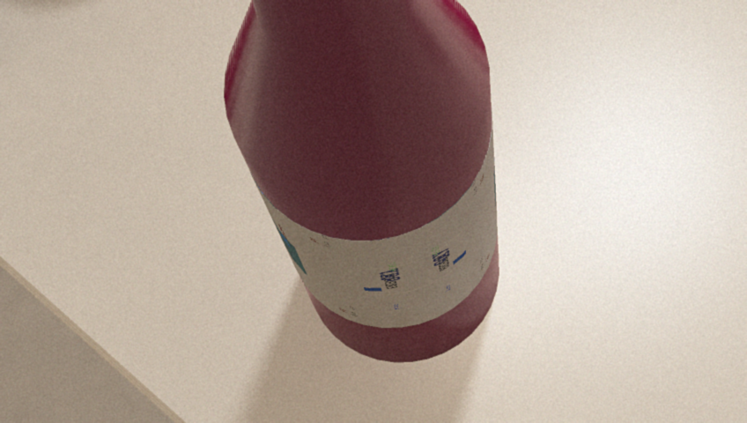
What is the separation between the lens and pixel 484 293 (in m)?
0.429

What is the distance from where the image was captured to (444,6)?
308 mm

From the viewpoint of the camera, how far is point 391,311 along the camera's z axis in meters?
0.396

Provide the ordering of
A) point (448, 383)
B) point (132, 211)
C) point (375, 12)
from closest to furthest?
point (375, 12) < point (448, 383) < point (132, 211)

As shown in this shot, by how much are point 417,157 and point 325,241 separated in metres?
0.044

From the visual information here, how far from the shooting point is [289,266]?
46.3 cm

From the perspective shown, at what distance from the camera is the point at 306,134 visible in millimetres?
304

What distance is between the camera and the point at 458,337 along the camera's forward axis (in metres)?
0.442

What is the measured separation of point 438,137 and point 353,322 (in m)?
0.114

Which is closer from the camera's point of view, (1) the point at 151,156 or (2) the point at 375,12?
(2) the point at 375,12

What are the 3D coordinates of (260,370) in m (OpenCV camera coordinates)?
(-0.035, 0.049, 0.452)

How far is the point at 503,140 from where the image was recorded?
1.543 feet

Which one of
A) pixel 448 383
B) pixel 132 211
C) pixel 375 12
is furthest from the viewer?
pixel 132 211

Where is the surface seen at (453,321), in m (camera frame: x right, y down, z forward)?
(0.023, 0.031, 0.423)

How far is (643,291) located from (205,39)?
6.56 inches

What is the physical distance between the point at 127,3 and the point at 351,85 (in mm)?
229

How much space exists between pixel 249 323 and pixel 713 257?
0.473 feet

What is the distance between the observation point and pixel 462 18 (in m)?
0.321

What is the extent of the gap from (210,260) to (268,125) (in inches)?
6.39

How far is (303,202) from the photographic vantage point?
0.324 m

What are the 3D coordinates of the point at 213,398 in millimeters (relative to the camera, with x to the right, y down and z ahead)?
(-49, 57, 450)

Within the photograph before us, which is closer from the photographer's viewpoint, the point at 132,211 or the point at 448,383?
the point at 448,383
